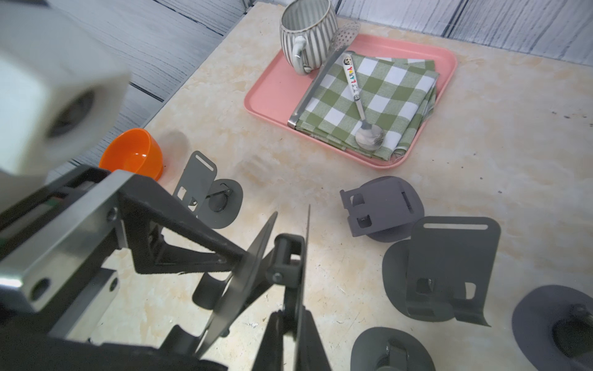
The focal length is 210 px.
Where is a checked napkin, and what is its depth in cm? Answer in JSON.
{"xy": [396, 81], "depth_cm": 31.9}
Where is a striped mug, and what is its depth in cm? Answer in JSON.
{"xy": [311, 31], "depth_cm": 31.9}
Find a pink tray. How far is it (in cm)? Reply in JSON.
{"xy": [275, 95], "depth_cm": 39.4}
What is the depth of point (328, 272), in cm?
26.4
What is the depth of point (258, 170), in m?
0.346
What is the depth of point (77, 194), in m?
0.089
